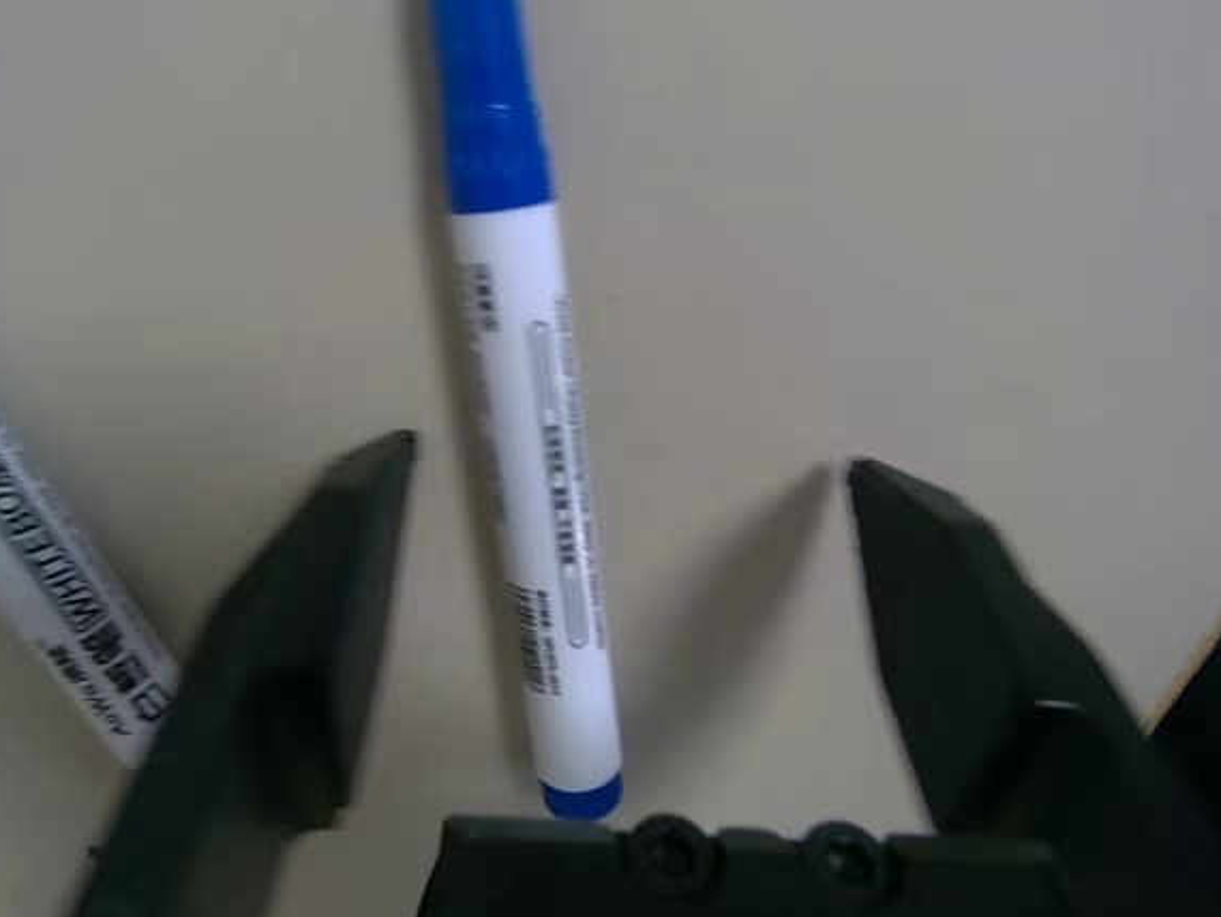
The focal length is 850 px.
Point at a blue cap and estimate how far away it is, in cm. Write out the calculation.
Location: (489, 84)
Opposite edges: (439, 67), (522, 56)
Span in the image = √((522 − 439)² + (67 − 56)²) = 84 px
Actual span ≈ 1.1 cm
Depth = focal length × actual span / span in the image = 850 × 1.1 / 84 = 11.1 cm
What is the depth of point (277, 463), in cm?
12.9
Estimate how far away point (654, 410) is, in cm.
13.0
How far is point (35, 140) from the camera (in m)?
0.11
